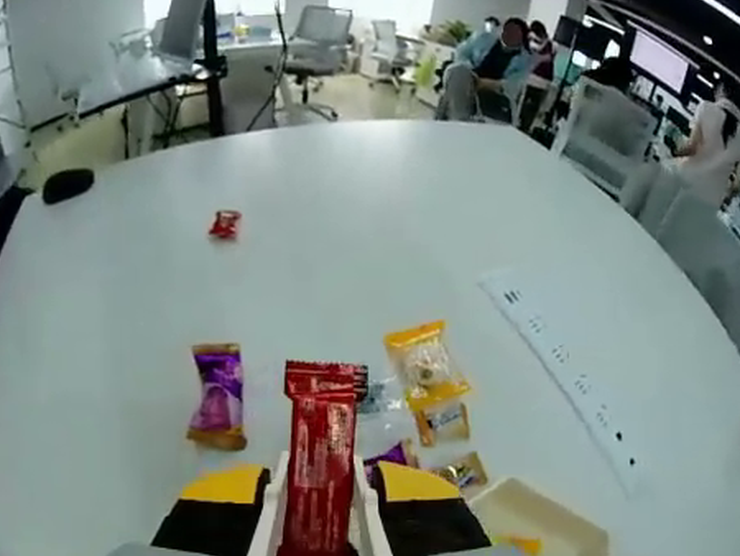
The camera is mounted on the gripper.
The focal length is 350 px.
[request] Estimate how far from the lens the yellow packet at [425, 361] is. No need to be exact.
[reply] 27 centimetres
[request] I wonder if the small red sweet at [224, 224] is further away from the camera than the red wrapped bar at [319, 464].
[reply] Yes
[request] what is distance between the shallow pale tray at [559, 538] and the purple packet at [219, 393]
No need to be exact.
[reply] 28 centimetres
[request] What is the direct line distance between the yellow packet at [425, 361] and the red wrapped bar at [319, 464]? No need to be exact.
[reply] 16 centimetres
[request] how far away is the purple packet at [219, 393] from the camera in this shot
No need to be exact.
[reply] 22 centimetres
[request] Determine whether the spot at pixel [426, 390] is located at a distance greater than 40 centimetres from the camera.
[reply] No
